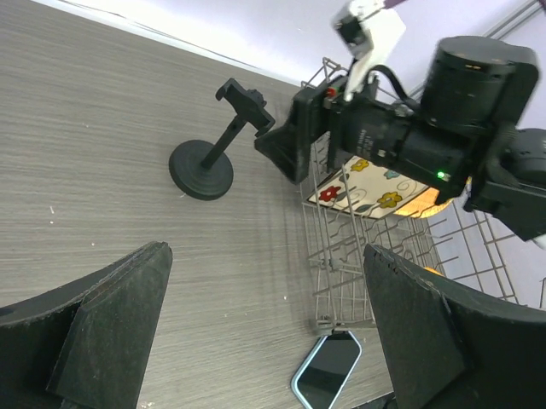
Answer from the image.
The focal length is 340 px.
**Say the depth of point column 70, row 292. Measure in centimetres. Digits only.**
8.6

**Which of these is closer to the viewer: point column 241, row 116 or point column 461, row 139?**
point column 461, row 139

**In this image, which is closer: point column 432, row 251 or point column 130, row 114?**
point column 130, row 114

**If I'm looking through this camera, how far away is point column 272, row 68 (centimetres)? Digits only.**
82.9

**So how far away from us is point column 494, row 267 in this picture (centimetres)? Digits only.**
78.4

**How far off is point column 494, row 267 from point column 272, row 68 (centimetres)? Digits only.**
71.8

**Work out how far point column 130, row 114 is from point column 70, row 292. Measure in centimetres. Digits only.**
52.6

